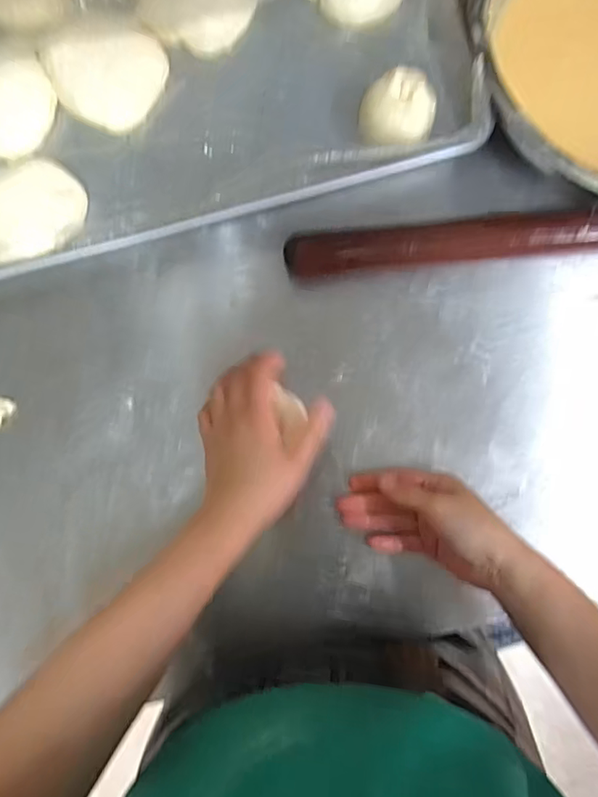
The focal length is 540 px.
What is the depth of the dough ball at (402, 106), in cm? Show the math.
Endpoints: (397, 66), (397, 145)
Real size: about 7.3 cm
Size in pixels = 145 - 66 = 79 px
Distance from the camera = focal length * real size / size in pixels = 540 * 7.3 / 79 = 49.9 cm
